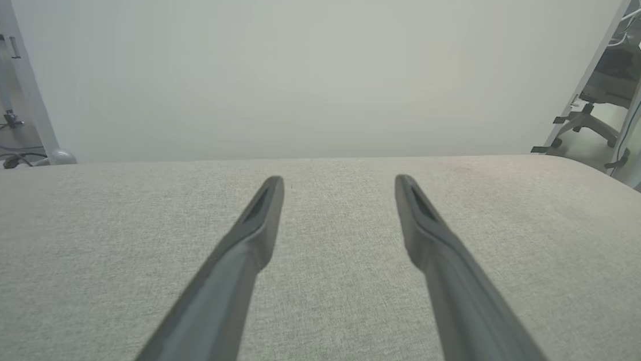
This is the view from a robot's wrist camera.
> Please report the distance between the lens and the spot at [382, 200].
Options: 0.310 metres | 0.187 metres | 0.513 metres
0.310 metres
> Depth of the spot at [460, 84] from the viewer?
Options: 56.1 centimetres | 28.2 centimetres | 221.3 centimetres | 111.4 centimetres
56.1 centimetres
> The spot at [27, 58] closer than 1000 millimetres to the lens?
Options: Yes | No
Yes
